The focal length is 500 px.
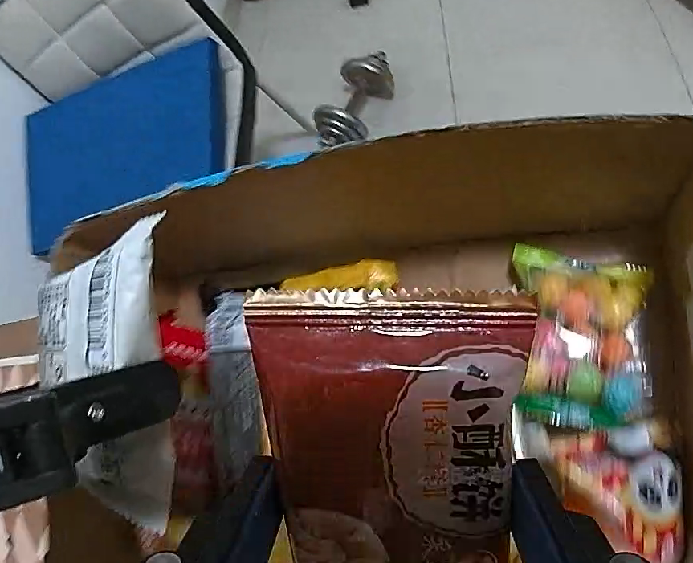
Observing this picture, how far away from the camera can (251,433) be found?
0.263m

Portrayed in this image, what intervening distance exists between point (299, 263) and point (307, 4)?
1.468m

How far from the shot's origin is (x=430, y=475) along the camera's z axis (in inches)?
4.20

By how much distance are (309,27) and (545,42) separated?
2.364 feet

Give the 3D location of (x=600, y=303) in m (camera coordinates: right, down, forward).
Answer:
(0.128, 0.009, 0.228)

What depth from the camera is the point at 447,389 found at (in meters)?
0.104

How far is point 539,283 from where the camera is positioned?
0.822ft

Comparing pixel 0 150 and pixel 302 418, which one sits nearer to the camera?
pixel 302 418

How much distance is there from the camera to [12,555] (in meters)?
0.420

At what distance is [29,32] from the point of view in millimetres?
699

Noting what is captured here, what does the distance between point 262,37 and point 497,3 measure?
29.69 inches

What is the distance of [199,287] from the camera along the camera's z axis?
1.123 feet

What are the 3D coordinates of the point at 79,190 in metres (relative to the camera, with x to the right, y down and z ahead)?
(-0.480, -0.173, 0.791)

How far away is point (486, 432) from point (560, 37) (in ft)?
4.250

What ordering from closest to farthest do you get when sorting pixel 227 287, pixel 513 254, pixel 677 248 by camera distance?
pixel 677 248 < pixel 513 254 < pixel 227 287

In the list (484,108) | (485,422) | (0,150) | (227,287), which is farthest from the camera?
(484,108)

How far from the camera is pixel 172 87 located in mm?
754

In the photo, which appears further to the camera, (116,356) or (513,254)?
(513,254)

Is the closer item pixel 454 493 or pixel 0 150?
pixel 454 493

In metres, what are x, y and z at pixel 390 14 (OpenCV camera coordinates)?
(0.111, -0.795, 1.313)

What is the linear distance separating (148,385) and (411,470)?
88 mm

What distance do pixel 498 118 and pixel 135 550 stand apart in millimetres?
1115

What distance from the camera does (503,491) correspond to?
105 millimetres
